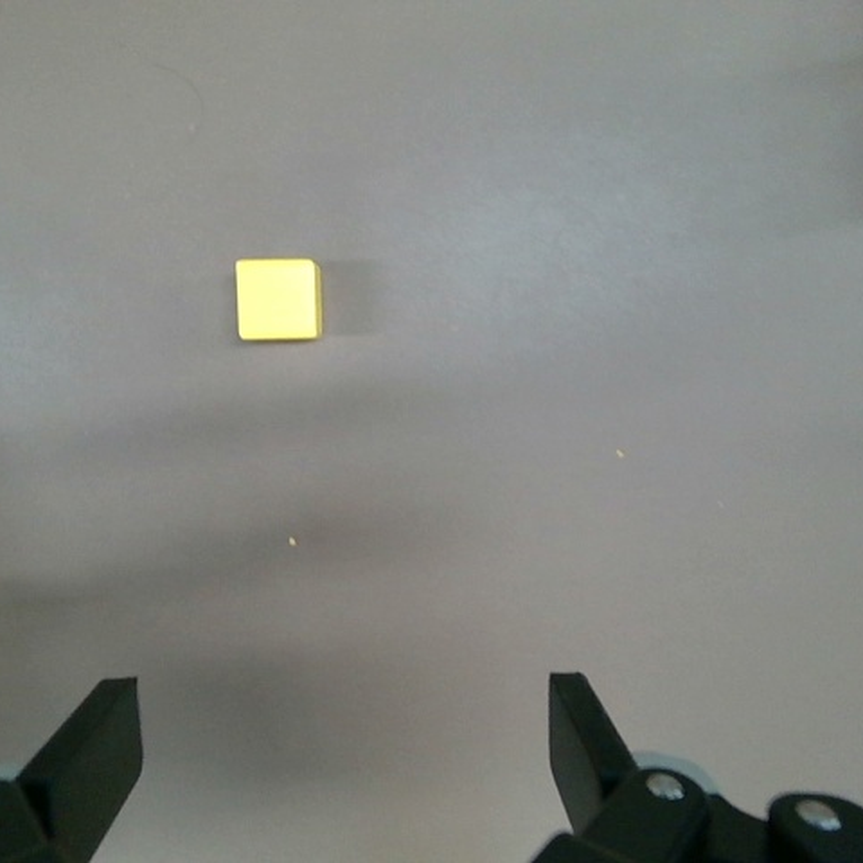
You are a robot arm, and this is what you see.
| TCP to the yellow block seen at 281,292 along tool axis | 291 millimetres. |
| left or right from the gripper to the yellow block seen at 281,292 | Left. |
| Cam-frame fingertip up/down to face the yellow block seen at 281,292 | Up. |
